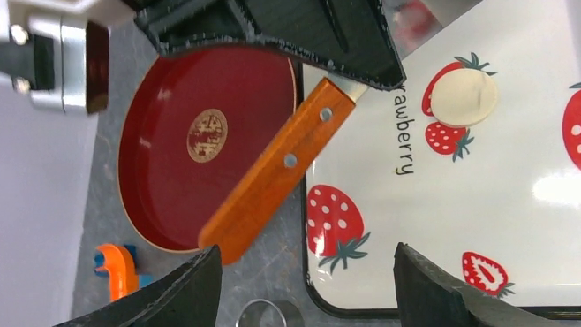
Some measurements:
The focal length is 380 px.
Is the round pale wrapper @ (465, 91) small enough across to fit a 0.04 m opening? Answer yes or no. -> No.
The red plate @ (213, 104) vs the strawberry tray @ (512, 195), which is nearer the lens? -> strawberry tray
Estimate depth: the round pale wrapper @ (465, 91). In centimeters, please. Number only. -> 33.0
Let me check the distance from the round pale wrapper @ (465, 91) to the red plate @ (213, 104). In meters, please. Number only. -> 0.310
